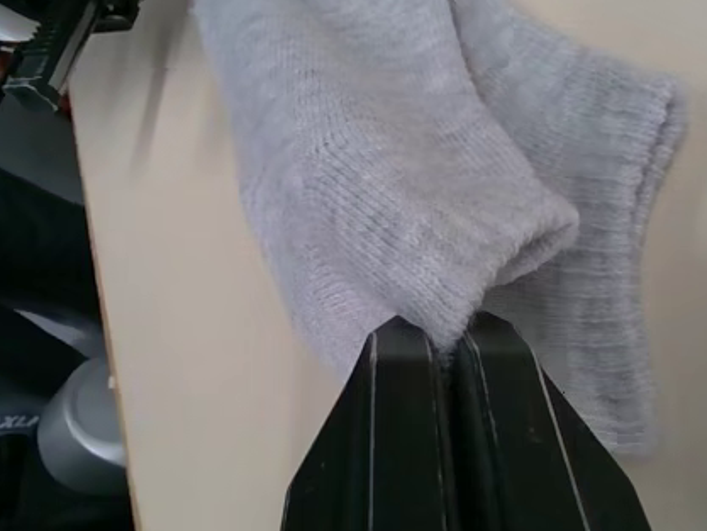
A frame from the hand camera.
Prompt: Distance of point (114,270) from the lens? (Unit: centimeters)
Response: 24.4 centimeters.

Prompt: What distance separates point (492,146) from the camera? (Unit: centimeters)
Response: 11.9 centimeters.

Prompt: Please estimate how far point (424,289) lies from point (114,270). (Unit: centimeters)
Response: 18.1 centimeters.

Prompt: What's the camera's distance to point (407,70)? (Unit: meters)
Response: 0.141 meters.

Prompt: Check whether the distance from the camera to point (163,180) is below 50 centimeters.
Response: Yes.

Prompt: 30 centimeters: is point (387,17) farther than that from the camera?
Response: No.

